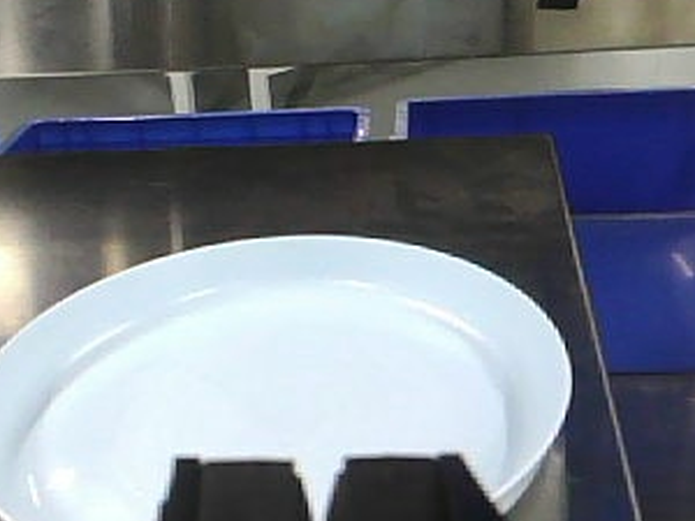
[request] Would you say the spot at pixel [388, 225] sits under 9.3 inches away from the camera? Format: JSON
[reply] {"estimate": false}
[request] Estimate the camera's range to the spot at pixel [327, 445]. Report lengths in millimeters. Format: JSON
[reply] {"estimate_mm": 352}
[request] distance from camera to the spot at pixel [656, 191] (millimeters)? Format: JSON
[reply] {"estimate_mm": 1251}
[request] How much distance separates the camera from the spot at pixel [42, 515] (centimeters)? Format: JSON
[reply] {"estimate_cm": 33.0}
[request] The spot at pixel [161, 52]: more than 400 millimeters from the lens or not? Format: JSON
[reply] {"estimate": true}
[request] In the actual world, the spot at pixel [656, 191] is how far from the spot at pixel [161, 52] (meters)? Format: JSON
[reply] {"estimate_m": 0.816}
